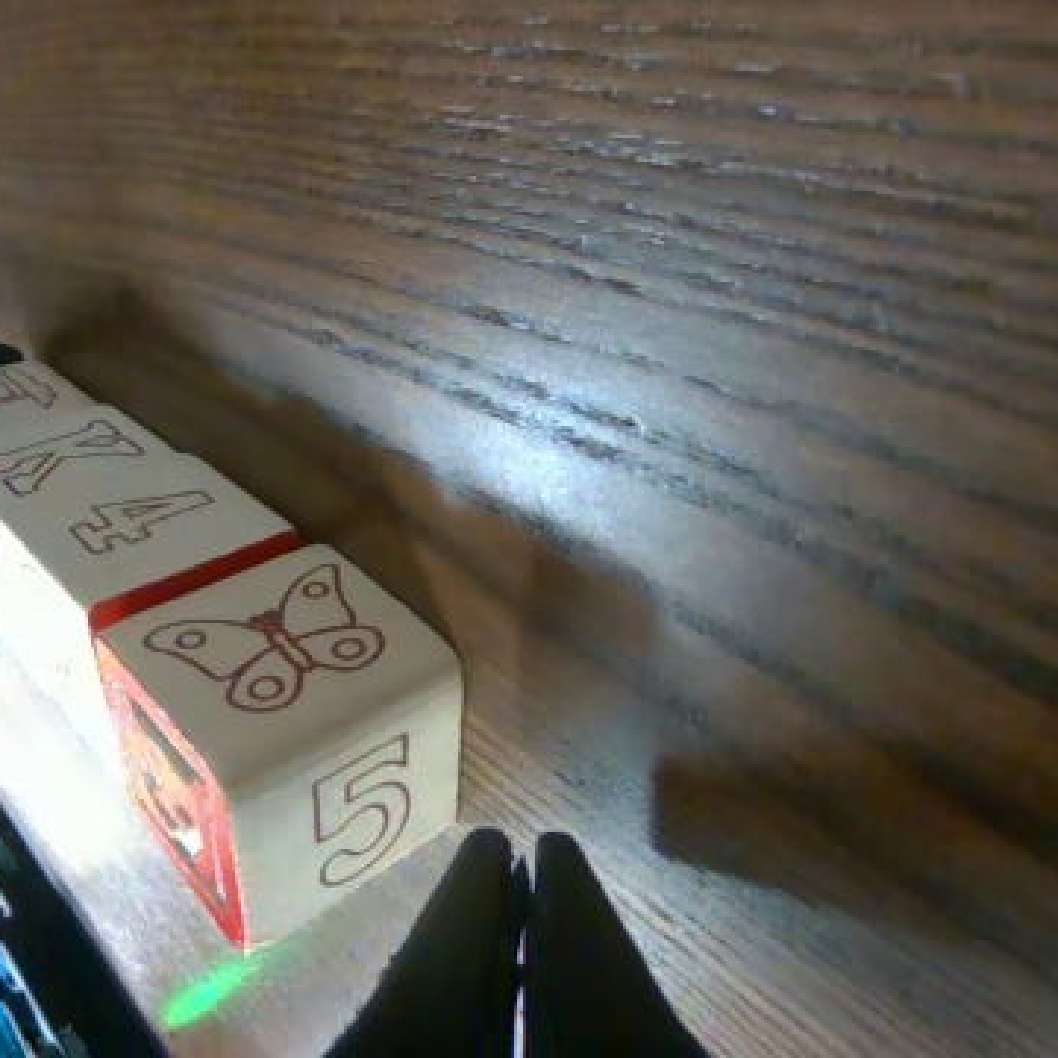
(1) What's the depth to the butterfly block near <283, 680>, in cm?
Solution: 10.1 cm
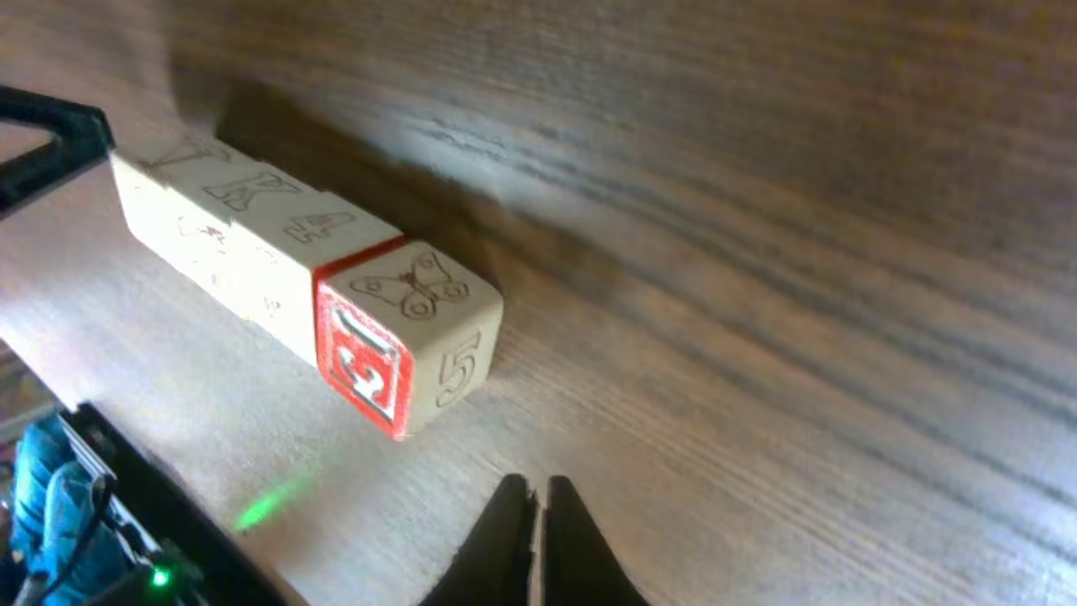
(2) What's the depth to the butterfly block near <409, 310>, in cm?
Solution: 11.7 cm
